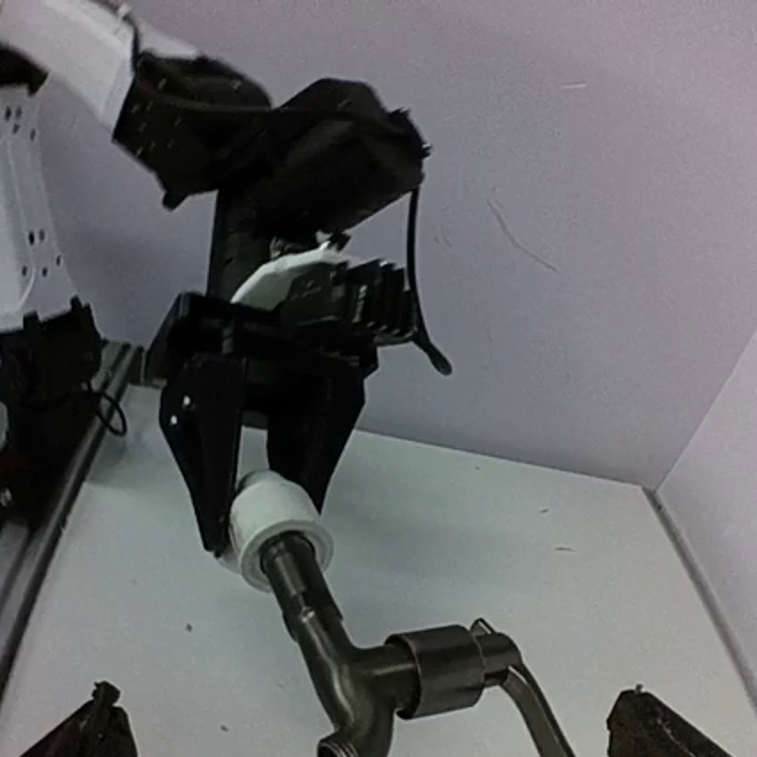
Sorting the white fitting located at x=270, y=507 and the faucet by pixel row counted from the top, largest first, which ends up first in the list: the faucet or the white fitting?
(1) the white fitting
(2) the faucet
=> (2) the faucet
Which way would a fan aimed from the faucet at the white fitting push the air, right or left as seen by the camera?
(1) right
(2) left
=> (2) left
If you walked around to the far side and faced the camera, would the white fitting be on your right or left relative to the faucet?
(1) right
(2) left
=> (1) right
